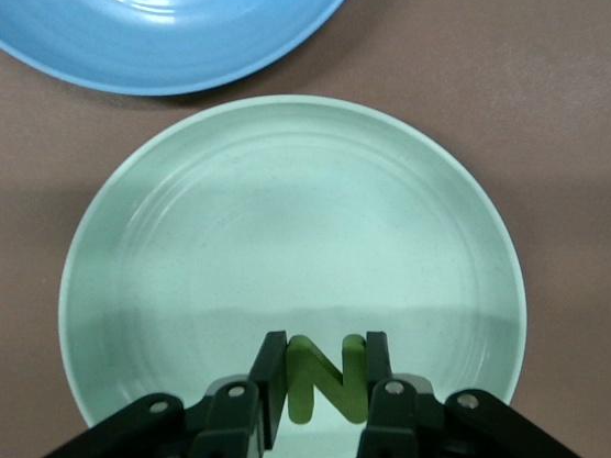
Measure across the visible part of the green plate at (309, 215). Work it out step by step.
Physical size ≈ 18.6 cm
Edges: (66, 266), (510, 241)
Size in the image = √((510 - 66)² + (266 - 241)²) = 445 px
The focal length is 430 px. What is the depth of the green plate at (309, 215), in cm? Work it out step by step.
Depth = focal length × physical size / size in the image = 430 × 18.6 / 445 = 18.0 cm
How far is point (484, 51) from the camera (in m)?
0.20
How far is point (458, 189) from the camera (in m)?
0.18
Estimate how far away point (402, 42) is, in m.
0.20
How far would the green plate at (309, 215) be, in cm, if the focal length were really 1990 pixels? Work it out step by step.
Depth = focal length × physical size / size in the image = 1990 × 18.6 / 445 = 83.2 cm
